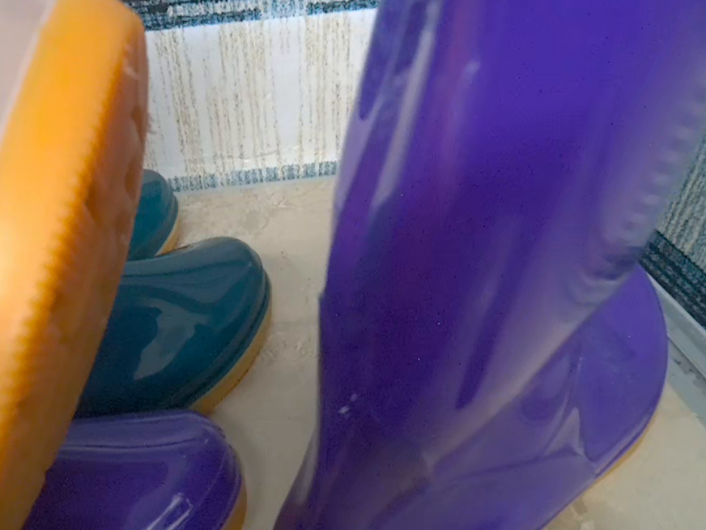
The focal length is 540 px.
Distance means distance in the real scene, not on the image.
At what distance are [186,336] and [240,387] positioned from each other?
43mm

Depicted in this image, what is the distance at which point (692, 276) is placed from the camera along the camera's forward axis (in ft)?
1.310

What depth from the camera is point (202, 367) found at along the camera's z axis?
0.244 meters

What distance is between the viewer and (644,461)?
25.8cm

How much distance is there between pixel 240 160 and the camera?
0.473 meters

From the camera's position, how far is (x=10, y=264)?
70 millimetres

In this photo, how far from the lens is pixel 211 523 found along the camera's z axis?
159 millimetres

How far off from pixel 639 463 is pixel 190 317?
0.685ft

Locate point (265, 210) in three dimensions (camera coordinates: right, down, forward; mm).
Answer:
(-70, -38, 416)

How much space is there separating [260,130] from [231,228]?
108 millimetres

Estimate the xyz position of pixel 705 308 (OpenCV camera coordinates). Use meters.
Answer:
(0.222, 0.029, 0.392)

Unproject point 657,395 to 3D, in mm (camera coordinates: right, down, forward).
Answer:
(137, 58, 274)

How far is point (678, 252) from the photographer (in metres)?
0.411

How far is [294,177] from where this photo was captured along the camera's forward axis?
1.614 feet

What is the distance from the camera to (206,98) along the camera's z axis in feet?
1.452
